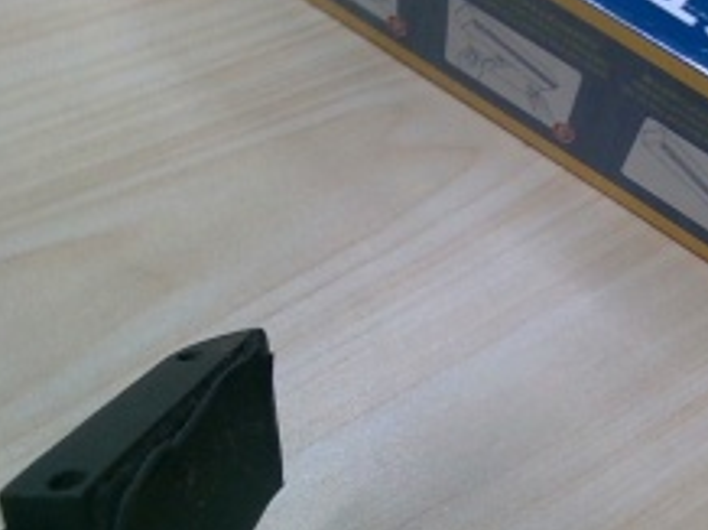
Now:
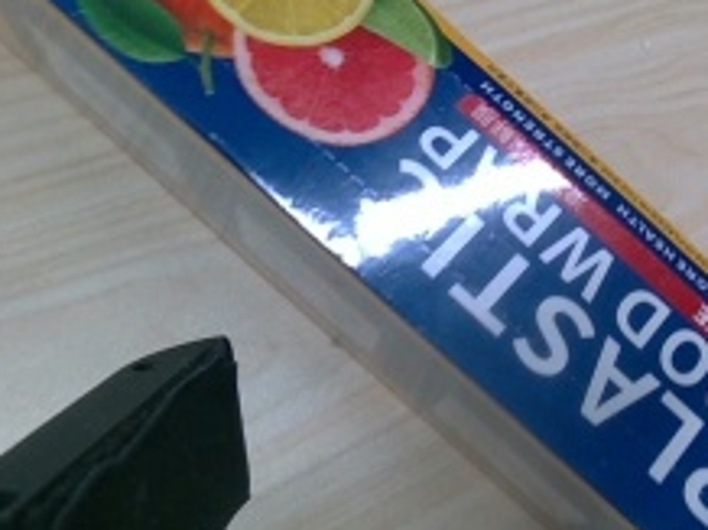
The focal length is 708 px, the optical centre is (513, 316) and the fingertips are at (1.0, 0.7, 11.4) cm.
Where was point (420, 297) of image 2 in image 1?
[625, 1]
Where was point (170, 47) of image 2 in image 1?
out of view
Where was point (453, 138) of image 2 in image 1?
out of view
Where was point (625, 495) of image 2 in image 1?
out of view
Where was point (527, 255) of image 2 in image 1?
out of view
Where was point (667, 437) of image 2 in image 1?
out of view
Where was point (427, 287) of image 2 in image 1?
out of view
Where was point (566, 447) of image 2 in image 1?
out of view
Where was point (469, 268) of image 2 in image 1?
out of view
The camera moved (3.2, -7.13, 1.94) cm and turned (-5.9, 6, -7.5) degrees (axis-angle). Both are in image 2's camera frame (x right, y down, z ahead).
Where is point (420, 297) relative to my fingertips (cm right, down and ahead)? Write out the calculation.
Match in image 1: (625, 1)
Lens distortion: small
Corrected for the turn = (625, 1) rotated by (5.9, -6, 7.5) degrees = (600, -72)
Disparity in y = -72 - 297 = -369 px
Pixels from centre = -72 - 316 = -388 px
Depth = (focal length * move down - pixels from centre * move ahead) / disparity = (708 * (-7.13) - (-388) * 1.94) / (-369) = (-5048.04 - (-752.72)) / (-369) = -4295.32 / (-369) = 11.6 cm
Right of the camera = (x - centre x) * depth / focal length = (420 - 513) * 11.6 / 708 = -1.5 cm
Down from the camera = (y - centre y) * depth / focal length = (297 - 316) * 11.6 / 708 = -0.3 cm
From the fingertips = (right, down, depth) - fingertips = (-1.5, -0.3, 11.6) - (1.0, 0.7, 11.4) = (-2.5, -1.0, 0.2) cm
If I closed now, would that point be between the fingertips? maybe
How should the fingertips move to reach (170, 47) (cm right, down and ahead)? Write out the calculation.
Match in image 1: out of view, so can't triangulate
Estimated depth: about 11.3 cm
Right of the camera = (x - centre x) * depth / focal length = (170 - 513) * 11.3 / 708 = -5.5 cm
Down from the camera = (y - centre y) * depth / focal length = (47 - 316) * 11.3 / 708 = -4.3 cm
From the fingertips = (right, down, depth) - fingertips = (-5.5, -4.3, 11.3) - (1.0, 0.7, 11.4) = (-6.5, -5.0, -0.1) cm
If I closed now, would that point be between the fingertips? no
